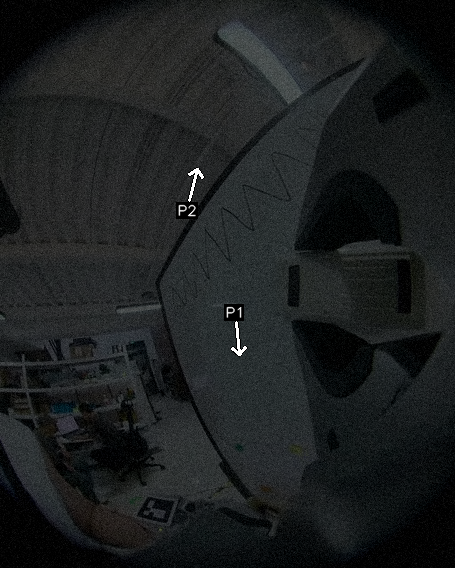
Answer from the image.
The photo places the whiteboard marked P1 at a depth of 6 in.
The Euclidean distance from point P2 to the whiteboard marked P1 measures 64 in.
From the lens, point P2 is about 44 in away.
